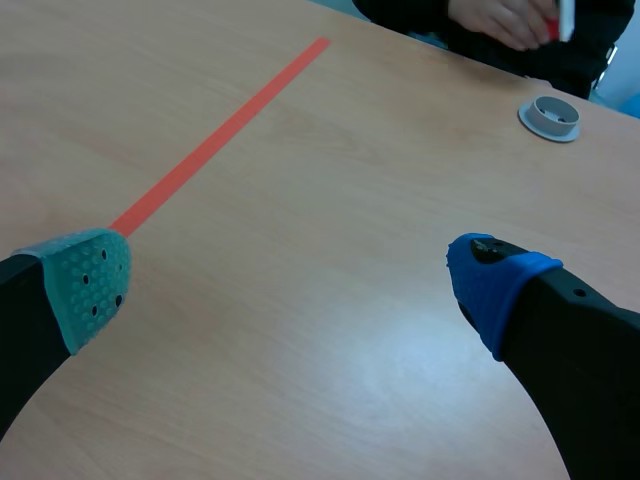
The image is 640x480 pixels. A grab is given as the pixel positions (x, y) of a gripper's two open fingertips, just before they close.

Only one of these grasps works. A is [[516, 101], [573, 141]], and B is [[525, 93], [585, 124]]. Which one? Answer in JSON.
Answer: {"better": "A", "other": "slips"}

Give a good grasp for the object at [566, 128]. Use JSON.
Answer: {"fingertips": [[517, 102], [579, 134]]}

